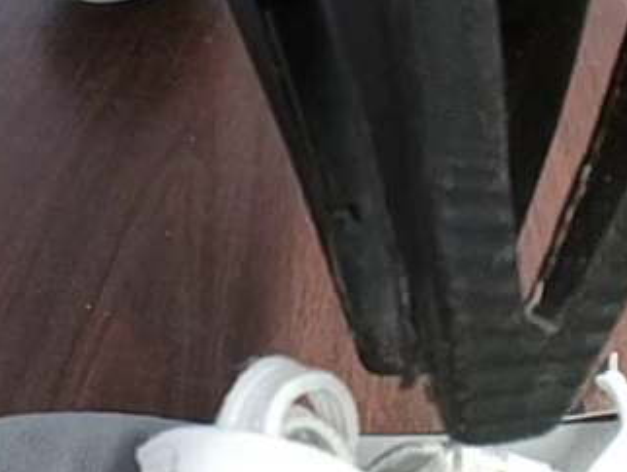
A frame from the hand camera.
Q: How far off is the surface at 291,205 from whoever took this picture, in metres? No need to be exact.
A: About 0.22 metres.
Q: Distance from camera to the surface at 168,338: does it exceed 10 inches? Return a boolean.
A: False
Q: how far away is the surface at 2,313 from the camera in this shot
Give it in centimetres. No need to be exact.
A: About 19 centimetres.
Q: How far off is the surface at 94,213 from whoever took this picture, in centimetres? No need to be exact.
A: About 21 centimetres.
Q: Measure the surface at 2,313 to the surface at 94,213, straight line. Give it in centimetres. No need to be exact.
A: About 5 centimetres.
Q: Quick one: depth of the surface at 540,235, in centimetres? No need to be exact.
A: About 20 centimetres.
